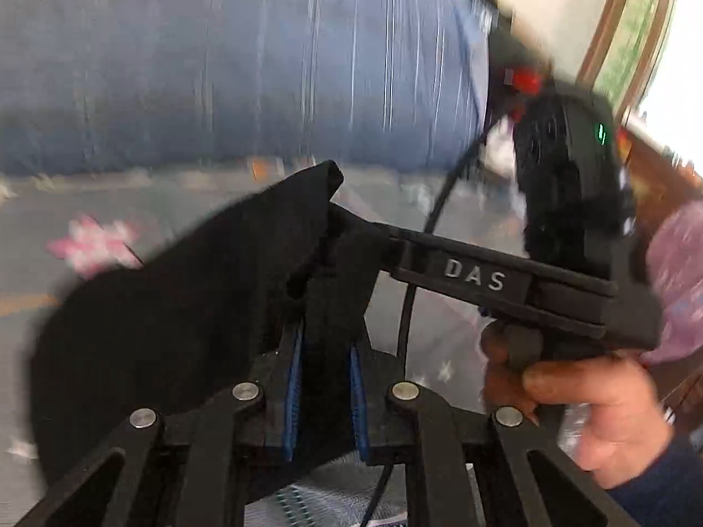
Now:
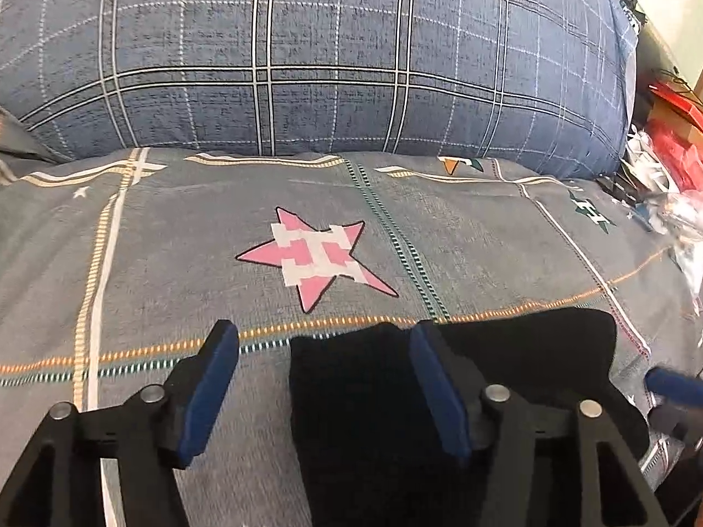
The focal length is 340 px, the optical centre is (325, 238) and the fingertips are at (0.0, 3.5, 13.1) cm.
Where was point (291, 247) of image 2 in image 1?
[83, 244]
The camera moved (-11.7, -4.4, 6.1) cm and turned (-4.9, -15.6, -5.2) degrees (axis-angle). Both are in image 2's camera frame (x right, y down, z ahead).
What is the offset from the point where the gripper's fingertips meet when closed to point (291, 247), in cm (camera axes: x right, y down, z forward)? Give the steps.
Match in image 1: (83, 244)
Lens distortion: too large to triangulate
Estimated depth ~ 24.9 cm
Right of the camera = (x - centre x) * depth / focal length = (291 - 325) * 24.9 / 340 = -2.5 cm
Down from the camera = (y - centre y) * depth / focal length = (247 - 238) * 24.9 / 340 = 0.7 cm
From the fingertips = (right, down, depth) - fingertips = (-2.5, 0.7, 24.9) - (0.0, 3.5, 13.1) = (-2.5, -2.8, 11.8) cm
Between the fingers? no
